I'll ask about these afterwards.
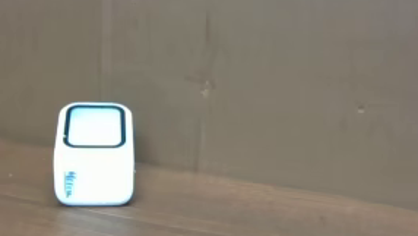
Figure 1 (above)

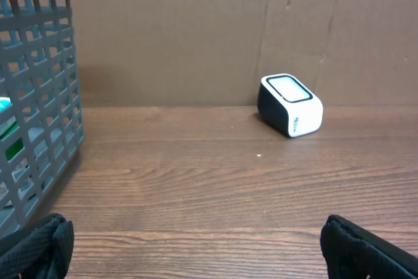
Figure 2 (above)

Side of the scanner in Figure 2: right.
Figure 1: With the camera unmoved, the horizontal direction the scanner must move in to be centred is right.
